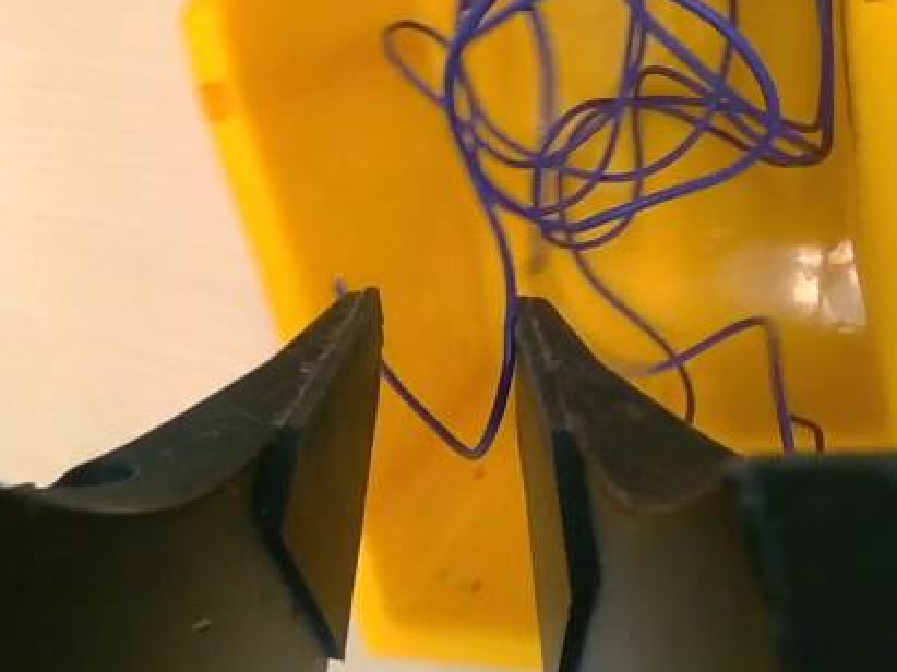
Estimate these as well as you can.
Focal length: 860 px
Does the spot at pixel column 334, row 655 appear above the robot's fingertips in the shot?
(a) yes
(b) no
b
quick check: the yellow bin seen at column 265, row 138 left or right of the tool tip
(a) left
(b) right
a
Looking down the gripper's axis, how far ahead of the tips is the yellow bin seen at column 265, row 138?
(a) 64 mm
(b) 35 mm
b
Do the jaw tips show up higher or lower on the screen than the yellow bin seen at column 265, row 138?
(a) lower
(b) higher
a
